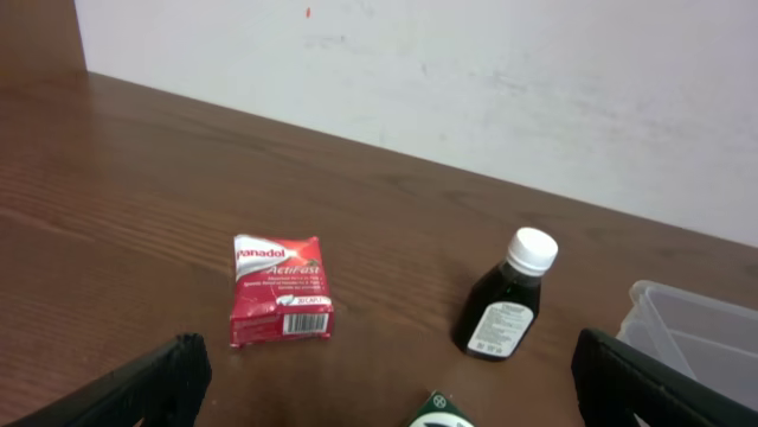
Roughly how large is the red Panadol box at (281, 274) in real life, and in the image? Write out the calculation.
Real size ≈ 7.9 cm
Edges: (281, 240), (281, 338)
Size in the image = 338 - 240 = 98 px
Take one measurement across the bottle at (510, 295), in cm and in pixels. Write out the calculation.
Real size ≈ 4.6 cm
Edges: (479, 280), (538, 309)
Size in the image = √((538 - 479)² + (309 - 280)²) = 66 px
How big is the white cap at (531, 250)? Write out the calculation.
Real size ≈ 3.3 cm
Edges: (521, 272), (542, 231)
Size in the image = √((542 - 521)² + (272 - 231)²) = 46 px
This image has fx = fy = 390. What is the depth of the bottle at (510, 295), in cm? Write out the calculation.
Depth = focal length × real size / size in the image = 390 × 4.6 / 66 = 27.2 cm
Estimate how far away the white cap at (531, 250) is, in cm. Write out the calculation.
Depth = focal length × real size / size in the image = 390 × 3.3 / 46 = 28.0 cm
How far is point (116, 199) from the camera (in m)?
0.376
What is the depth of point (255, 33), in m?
0.559
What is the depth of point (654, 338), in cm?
23.4
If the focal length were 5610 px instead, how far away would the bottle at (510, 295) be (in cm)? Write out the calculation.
Depth = focal length × real size / size in the image = 5610 × 4.6 / 66 = 391.0 cm
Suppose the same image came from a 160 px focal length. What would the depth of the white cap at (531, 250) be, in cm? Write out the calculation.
Depth = focal length × real size / size in the image = 160 × 3.3 / 46 = 11.5 cm
